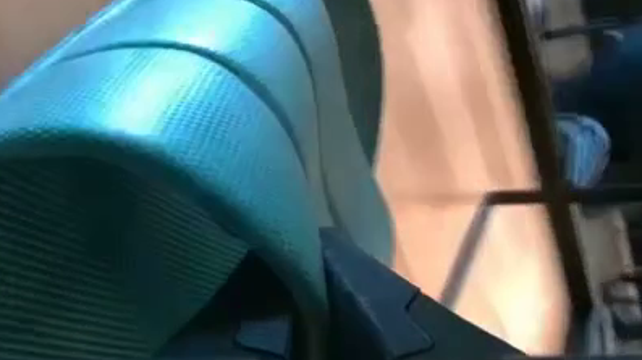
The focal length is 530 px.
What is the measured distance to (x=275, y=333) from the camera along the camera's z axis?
6.5 cm

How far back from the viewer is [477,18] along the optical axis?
35.8 centimetres

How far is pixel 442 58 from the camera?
30.6cm

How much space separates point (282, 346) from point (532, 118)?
399 millimetres

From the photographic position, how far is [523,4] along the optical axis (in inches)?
14.84

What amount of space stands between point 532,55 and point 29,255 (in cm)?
38.1

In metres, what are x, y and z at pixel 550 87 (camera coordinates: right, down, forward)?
(0.171, -0.070, 0.412)

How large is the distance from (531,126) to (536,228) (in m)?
0.08

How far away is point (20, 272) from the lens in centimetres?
9.1

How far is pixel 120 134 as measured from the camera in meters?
0.07

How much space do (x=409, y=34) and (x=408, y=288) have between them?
0.702 ft

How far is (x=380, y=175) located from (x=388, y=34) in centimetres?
6.9

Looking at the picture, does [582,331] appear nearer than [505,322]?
No

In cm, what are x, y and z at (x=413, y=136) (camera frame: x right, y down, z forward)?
(4.5, -2.2, 26.7)

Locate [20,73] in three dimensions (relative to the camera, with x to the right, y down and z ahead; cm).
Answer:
(-6.6, -2.3, 10.7)

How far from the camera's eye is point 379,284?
0.258ft

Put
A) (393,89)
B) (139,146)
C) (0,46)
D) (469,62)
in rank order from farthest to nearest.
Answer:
(469,62) > (393,89) > (0,46) > (139,146)

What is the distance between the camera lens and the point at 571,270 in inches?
19.26

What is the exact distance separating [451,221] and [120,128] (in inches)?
9.94

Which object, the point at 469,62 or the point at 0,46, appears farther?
the point at 469,62

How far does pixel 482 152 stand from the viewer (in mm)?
353

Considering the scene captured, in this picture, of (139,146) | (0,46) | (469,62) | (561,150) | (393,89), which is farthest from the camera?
(561,150)

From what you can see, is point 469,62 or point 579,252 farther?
point 579,252
